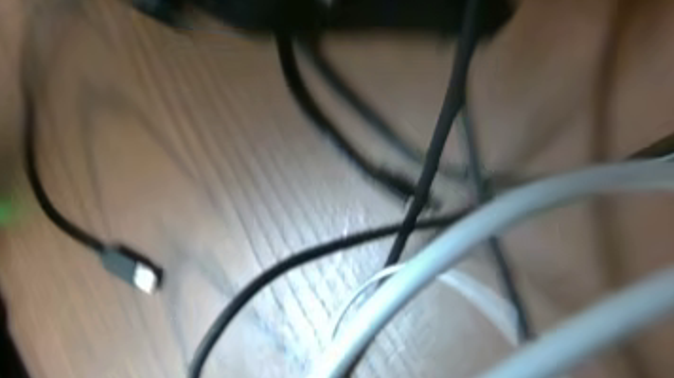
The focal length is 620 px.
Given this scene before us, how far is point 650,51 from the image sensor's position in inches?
9.05

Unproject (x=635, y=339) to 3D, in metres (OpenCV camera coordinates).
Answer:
(0.105, 0.054, 0.230)

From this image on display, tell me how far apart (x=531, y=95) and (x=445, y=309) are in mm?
90

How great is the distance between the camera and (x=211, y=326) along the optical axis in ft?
1.028

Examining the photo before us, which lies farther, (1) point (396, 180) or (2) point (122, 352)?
(2) point (122, 352)

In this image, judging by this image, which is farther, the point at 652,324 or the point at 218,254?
the point at 218,254

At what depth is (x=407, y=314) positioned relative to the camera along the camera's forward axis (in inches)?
10.51

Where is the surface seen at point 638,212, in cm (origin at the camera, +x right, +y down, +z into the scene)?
(10.4, 0.9, 23.0)

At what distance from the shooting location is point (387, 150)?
0.888ft

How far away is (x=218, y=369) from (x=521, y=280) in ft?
0.521

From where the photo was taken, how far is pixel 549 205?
0.780 feet

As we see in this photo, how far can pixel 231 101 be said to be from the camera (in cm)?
30.7

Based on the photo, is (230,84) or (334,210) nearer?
(334,210)

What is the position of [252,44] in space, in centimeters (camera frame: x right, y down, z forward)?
(-4.1, -7.0, 30.0)

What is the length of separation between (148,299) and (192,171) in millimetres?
79

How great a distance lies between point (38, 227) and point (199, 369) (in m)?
0.152

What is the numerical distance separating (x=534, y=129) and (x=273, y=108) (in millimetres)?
117

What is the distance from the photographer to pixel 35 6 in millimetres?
373

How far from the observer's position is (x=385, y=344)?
27.1cm

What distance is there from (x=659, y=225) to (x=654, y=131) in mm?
32

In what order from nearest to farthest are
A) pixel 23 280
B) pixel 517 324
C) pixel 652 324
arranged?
pixel 652 324, pixel 517 324, pixel 23 280

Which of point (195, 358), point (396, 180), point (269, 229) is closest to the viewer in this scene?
point (396, 180)

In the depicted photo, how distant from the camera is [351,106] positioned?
0.278 metres
